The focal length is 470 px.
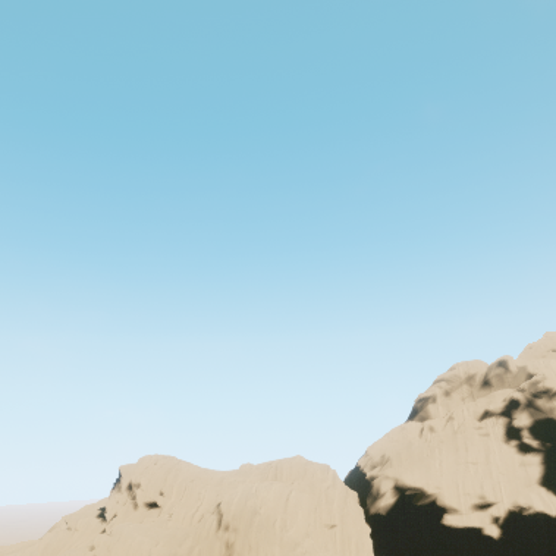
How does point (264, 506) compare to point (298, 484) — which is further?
point (298, 484)

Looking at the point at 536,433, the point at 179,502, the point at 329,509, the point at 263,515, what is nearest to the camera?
the point at 263,515

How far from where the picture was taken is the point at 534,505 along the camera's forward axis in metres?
47.1

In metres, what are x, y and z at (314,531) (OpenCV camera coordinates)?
(3.65, 26.72, 46.44)

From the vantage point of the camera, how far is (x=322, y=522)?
50.2 metres

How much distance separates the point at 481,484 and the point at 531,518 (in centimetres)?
541

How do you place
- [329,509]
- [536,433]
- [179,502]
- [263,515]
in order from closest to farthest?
[263,515], [179,502], [329,509], [536,433]

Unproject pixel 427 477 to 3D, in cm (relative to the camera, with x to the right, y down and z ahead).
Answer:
(1652, 2308, 5283)

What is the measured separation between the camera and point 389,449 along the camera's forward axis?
59.1m

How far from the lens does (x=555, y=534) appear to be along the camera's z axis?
45825mm

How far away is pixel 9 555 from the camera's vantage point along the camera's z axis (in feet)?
182

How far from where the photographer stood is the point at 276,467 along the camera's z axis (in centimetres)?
5626

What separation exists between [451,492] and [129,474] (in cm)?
3663

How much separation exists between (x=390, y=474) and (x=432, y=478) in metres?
4.56

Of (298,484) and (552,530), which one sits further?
(298,484)

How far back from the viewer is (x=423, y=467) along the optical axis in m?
54.3

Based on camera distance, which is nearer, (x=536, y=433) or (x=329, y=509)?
(x=329, y=509)

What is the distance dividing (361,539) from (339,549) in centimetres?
286

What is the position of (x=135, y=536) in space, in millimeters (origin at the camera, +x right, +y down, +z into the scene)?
(-13043, 23934, 39019)

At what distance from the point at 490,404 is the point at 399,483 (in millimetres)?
15871

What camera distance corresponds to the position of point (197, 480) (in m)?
51.7

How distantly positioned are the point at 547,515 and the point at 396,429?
2123cm

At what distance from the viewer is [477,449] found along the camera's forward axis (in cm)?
5539
